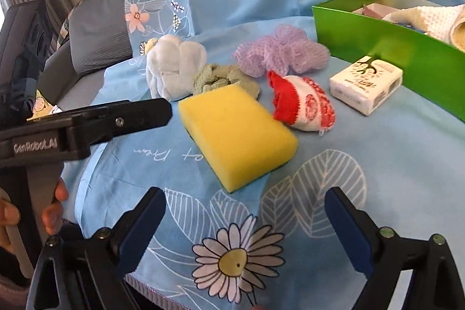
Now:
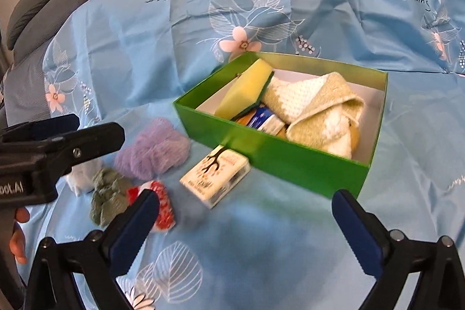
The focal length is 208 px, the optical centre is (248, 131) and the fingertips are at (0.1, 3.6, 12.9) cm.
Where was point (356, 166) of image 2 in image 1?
out of view
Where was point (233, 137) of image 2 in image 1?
[382, 50]
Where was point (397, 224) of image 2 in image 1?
out of view
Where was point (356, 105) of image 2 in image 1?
out of view
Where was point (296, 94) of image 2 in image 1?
[438, 21]
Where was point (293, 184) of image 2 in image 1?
[442, 108]
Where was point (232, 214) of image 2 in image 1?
[394, 121]
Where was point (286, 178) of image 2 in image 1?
[434, 100]
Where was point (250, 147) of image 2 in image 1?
[402, 60]
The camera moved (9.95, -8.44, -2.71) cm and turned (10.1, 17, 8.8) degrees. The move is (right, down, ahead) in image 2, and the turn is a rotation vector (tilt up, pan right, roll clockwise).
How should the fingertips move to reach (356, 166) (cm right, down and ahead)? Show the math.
Match in image 1: out of view, so can't triangulate
Depth by eye ≈ 15.7 cm
Right of the camera ≈ 9.1 cm
Down from the camera ≈ 2.9 cm
Offset = (right, down, depth) - fingertips = (9.1, 2.9, 15.7) - (0.1, 3.6, 12.9) = (9.0, -0.7, 2.8) cm
Between the fingers? no
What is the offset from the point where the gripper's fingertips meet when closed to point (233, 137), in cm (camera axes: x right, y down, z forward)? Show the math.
Match in image 1: (382, 50)
Lens distortion: too large to triangulate
Depth by eye ≈ 24.5 cm
Right of the camera = (x - centre x) × depth / focal length = (233 - 248) × 24.5 / 208 = -1.8 cm
Down from the camera = (y - centre y) × depth / focal length = (137 - 131) × 24.5 / 208 = 0.7 cm
Offset = (right, down, depth) - fingertips = (-1.8, 0.7, 24.5) - (0.1, 3.6, 12.9) = (-1.9, -2.9, 11.6) cm
Between the fingers? no
